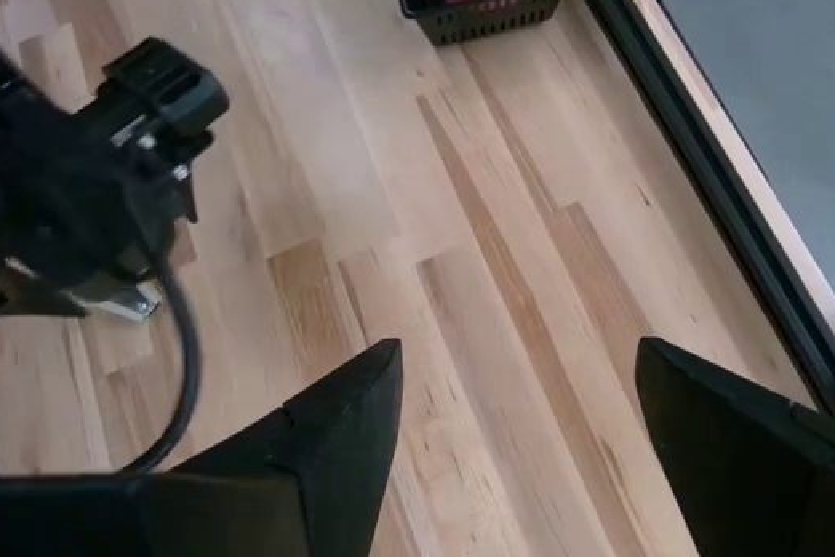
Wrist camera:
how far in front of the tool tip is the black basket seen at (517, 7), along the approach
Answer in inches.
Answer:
11.1 inches
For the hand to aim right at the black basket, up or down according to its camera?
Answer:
Up
